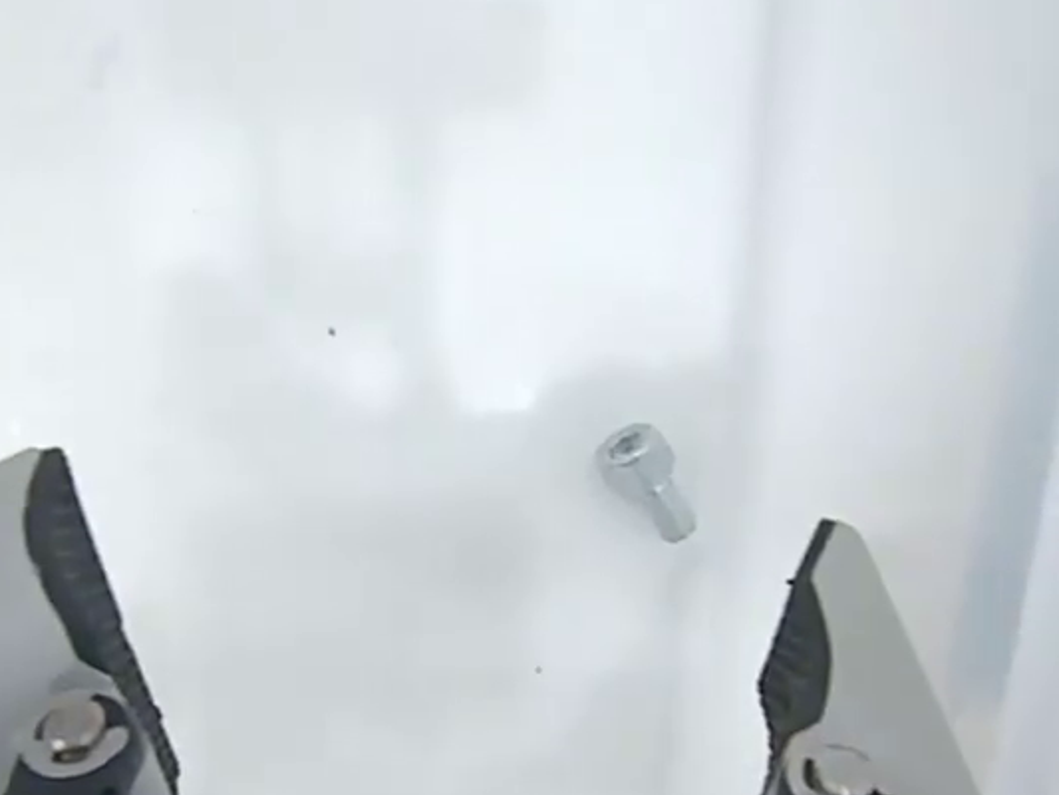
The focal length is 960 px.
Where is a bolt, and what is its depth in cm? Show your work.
Position in the image: (646, 481)
Opposite edges: (620, 430), (676, 542)
Span in the image = √((676 − 620)² + (542 − 430)²) = 125 px
True span ≈ 2.4 cm
Depth = focal length × true span ÷ span in the image = 960 × 2.4 ÷ 125 = 18.4 cm
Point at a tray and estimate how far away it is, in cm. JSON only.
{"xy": [924, 54], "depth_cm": 15.5}
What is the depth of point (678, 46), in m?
0.155
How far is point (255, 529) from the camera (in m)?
0.182
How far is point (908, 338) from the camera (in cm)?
16.9
